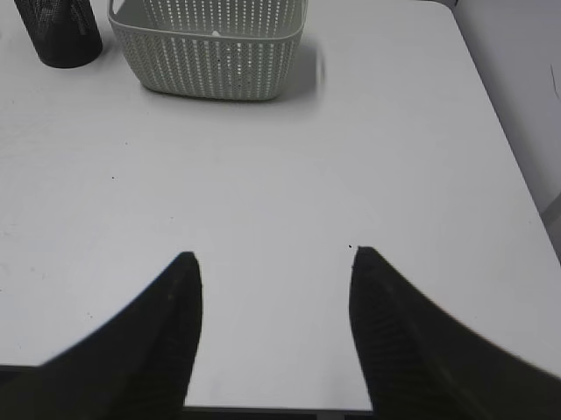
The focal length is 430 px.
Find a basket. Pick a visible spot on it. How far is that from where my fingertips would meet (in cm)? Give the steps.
Where the fingertips would meet: pixel (278, 284), depth ~ 12.1 cm
Basket: pixel (203, 48), depth ~ 42.3 cm
Forward = object depth - fingertip depth = 42.3 - 12.1 = 30.2 cm
Right of the fingertips ~ -7.6 cm
Down from the fingertips ~ -16.8 cm
Straight-line distance = sqrt(forward**2 + right**2 + down**2) = sqrt(30.2**2 + (-7.6)**2 + (-16.8)**2) = 35.4 cm
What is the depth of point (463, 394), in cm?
5.9
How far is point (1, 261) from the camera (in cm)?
35.4
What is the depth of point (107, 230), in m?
0.38
